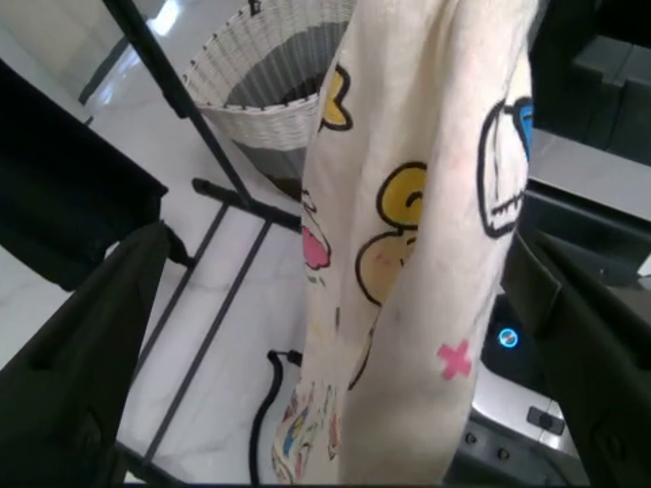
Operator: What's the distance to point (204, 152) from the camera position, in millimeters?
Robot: 1346 millimeters.
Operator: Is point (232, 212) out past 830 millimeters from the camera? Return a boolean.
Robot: True
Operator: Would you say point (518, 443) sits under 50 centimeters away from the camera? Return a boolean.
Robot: True
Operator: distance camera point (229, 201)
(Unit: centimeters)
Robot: 126.1 centimeters.
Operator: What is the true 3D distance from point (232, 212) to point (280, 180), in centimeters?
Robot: 22.2 centimeters.
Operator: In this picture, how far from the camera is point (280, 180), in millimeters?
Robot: 1115 millimeters.
